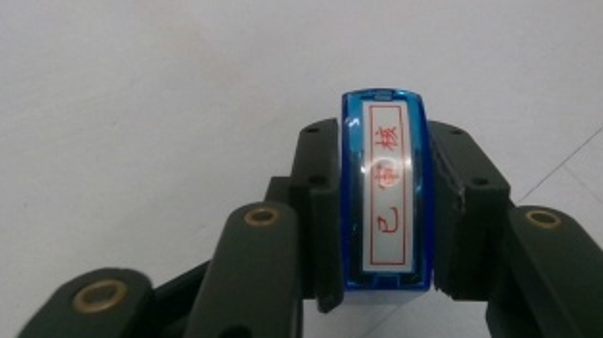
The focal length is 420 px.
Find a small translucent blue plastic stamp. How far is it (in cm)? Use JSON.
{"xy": [386, 171], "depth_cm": 10.2}
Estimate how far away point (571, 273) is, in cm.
6.5
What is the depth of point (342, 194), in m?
0.102
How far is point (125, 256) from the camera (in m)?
0.151
